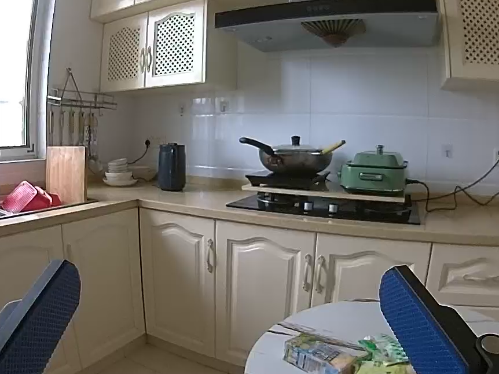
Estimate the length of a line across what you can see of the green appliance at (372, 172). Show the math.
Actual size ≈ 16.7 cm
Endpoints: (371, 193), (375, 149)
Size in the image = √((375 - 371)² + (193 - 149)²) = 44 px
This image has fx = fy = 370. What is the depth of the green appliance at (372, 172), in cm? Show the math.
Depth = focal length · actual size / size in the image = 370 · 16.7 / 44 = 140.4 cm
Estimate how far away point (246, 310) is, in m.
1.484
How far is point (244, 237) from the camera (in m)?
1.465
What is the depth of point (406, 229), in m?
1.159
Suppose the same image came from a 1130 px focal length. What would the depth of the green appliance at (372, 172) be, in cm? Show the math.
Depth = focal length · actual size / size in the image = 1130 · 16.7 / 44 = 428.9 cm
